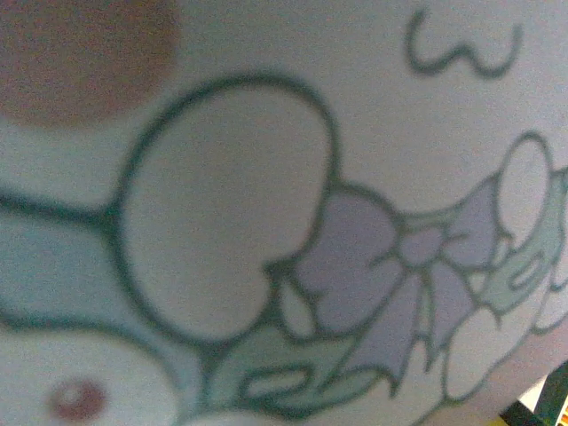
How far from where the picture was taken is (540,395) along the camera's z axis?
355 mm
